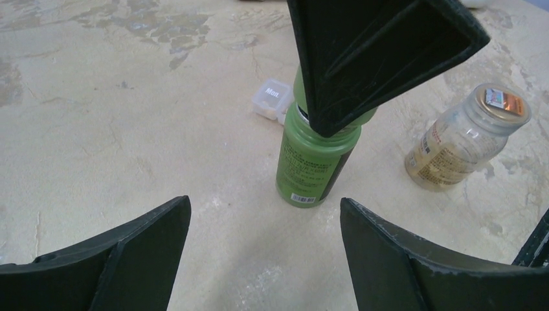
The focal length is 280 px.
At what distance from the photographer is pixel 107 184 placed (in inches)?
9.38

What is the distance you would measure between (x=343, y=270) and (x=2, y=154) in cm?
30.9

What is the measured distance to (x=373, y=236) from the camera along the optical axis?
98mm

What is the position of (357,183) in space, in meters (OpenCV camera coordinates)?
(0.074, 0.024, 0.259)

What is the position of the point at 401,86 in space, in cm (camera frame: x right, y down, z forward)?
(4.6, -2.6, 10.5)

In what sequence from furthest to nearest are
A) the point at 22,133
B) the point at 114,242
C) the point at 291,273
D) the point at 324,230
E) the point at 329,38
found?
the point at 22,133, the point at 324,230, the point at 291,273, the point at 329,38, the point at 114,242

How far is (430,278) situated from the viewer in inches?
2.47

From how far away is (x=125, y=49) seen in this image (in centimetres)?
33.2

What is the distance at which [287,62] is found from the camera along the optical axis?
34.3 cm

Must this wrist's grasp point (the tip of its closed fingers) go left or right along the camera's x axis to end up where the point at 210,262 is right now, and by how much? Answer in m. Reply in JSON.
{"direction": "left", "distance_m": 0.044}

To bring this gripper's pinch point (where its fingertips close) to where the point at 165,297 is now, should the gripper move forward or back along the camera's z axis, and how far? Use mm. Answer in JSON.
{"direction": "back", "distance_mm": 33}

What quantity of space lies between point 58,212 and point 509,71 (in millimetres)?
532

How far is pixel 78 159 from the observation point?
0.816 ft

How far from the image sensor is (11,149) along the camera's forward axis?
0.25 meters

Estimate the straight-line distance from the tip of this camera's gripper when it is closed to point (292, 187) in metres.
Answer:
0.07

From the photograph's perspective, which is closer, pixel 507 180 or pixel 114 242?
pixel 114 242

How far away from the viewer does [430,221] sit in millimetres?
244

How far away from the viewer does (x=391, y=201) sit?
25.1 centimetres

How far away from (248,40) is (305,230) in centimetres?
25.5

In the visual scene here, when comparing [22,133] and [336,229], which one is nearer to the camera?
[336,229]

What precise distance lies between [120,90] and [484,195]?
15.05 inches

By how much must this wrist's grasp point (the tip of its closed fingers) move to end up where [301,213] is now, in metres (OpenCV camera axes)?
(0.027, 0.024, 0.090)

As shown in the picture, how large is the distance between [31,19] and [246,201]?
37.0 cm

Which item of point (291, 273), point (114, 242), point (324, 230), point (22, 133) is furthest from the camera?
point (22, 133)

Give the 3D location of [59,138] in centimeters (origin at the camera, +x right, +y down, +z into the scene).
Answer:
(-20.4, -1.7, 25.8)

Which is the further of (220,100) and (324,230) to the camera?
(220,100)

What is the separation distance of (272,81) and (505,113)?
0.20 m
